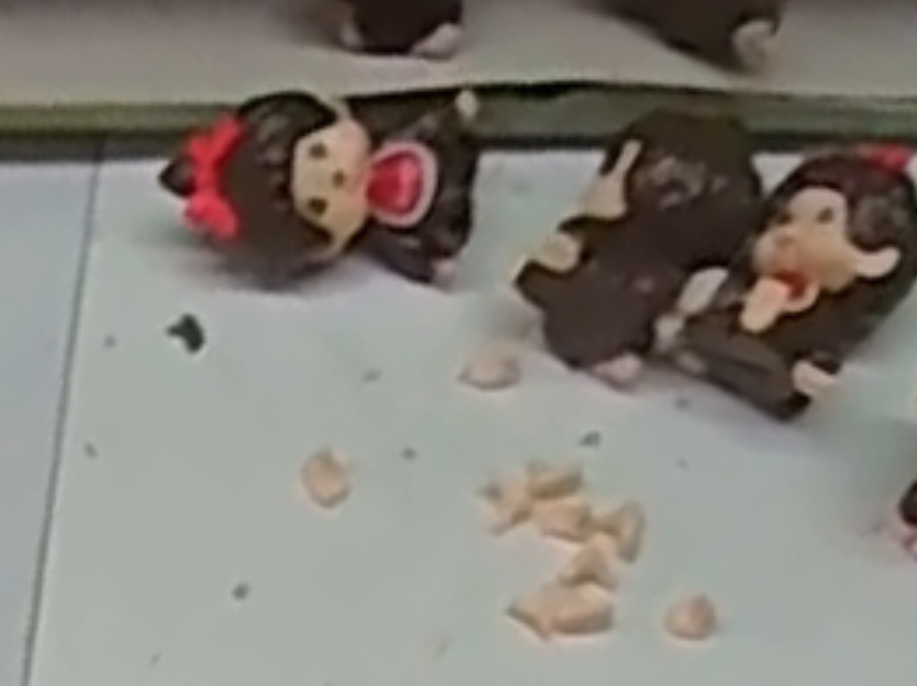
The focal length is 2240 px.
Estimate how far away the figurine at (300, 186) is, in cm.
33.6
